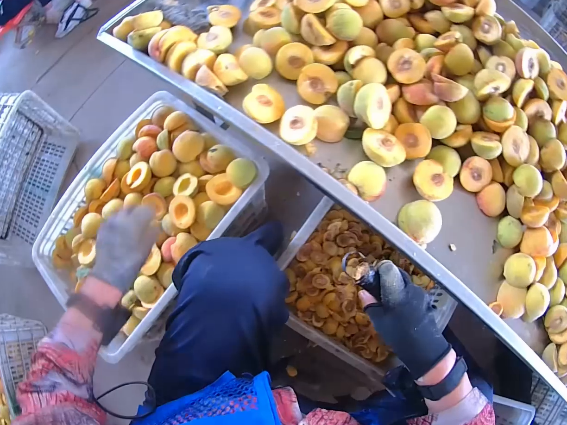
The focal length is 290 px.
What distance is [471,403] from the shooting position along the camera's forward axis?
22.8 cm

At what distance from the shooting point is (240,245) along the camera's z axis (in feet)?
1.092

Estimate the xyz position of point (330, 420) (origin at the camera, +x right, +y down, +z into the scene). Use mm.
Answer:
(52, 228, 248)

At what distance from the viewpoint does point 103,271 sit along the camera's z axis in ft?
0.966

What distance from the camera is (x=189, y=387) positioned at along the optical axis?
0.296 m

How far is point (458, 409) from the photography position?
22.9 centimetres

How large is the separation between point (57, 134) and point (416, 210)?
1218 millimetres

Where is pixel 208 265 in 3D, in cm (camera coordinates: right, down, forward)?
(-8.5, 5.9, 31.0)

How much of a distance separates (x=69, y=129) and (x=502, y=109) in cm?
119.3

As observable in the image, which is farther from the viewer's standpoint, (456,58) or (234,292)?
(456,58)

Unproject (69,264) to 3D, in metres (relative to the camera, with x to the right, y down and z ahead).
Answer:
(-0.535, 0.127, 0.557)

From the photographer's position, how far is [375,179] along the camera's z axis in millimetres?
382

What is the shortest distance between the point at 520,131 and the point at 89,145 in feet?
3.895

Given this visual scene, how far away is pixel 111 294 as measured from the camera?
0.286 m

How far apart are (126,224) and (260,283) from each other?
0.183 metres

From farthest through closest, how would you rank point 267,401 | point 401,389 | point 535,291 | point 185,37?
point 185,37, point 535,291, point 401,389, point 267,401

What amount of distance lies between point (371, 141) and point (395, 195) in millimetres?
101

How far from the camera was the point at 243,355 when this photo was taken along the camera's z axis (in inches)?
12.37

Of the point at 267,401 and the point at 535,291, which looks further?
the point at 535,291

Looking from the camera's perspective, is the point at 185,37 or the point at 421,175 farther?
the point at 185,37

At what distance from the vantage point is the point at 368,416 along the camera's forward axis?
0.289 meters

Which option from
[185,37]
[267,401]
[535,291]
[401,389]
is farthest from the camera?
[185,37]

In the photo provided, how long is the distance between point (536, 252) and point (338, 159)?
38.1 centimetres
